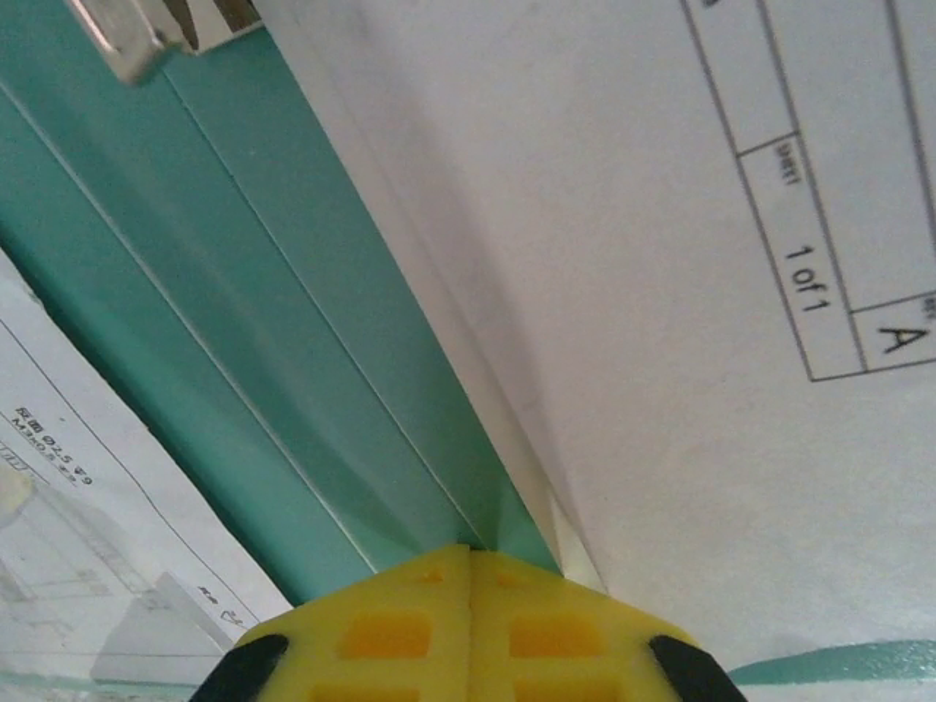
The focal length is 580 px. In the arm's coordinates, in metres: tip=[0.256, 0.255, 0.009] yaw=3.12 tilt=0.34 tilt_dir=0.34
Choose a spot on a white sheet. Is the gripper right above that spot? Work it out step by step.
White sheet: at (658, 205)
Going straight down, the gripper lands at: (471, 577)
Gap right in the image ≈ 0.019 m
Gap up in the image ≈ 0.063 m
Image right, in the arm's axes = (cos(yaw), sin(yaw)) = (cos(3.12), sin(3.12)) = (-1.000, 0.022)
Image up, in the arm's axes = (-sin(yaw), cos(yaw)) = (-0.022, -1.000)
Move = gap right × image right + gap up × image up = 0.019 × (-1.000, 0.022) + 0.063 × (-0.022, -1.000) = (-0.020, -0.063) m
New position = tip + move = (0.256, 0.255) + (-0.020, -0.063) = (0.236, 0.192) m
Distance to move = √((-0.020)² + (-0.063)²) = 0.066 m
Lined up (within 0.02 m)? 0.066 ≥ 0.02, so no
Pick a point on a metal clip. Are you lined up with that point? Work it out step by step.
Metal clip: at (139, 37)
Going straight down, the gripper lands at: (471, 577)
Gap right in the image ≈ -0.029 m
Gap up in the image ≈ 0.077 m
Image right, in the arm's axes = (cos(yaw), sin(yaw)) = (cos(3.12), sin(3.12)) = (-1.000, 0.022)
Image up, in the arm's axes = (-sin(yaw), cos(yaw)) = (-0.022, -1.000)
Move = gap right × image right + gap up × image up = -0.029 × (-1.000, 0.022) + 0.077 × (-0.022, -1.000) = (0.027, -0.078) m
New position = tip + move = (0.256, 0.255) + (0.027, -0.078) = (0.283, 0.177) m
Distance to move = √(0.027² + (-0.078)²) = 0.083 m
Lined up (within 0.02 m)? 0.083 ≥ 0.02, so no
